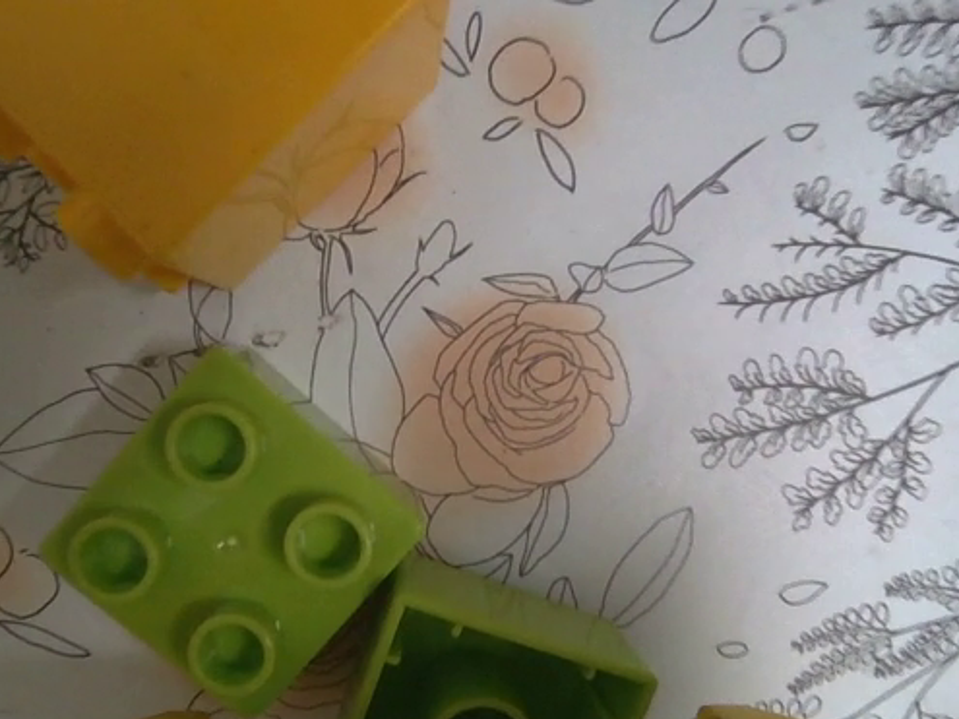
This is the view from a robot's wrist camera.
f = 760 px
Prompt: Tapping the yellow lego seen at (183, 117) on its right edge sends it which way, toward the centre or away from the centre of the image?
(a) away from the centre
(b) toward the centre
Response: (a) away from the centre

Prompt: With pixel columns counted from the left edge, is the yellow lego seen at (183, 117)'s column minus the centre column negative or positive?
(a) positive
(b) negative
Response: (b) negative

Prompt: If the robot grabbed at the view's centre and missed the studs-up green lego seen at (231, 553), which way should the next attempt move, left or right?
(a) right
(b) left
Response: (b) left

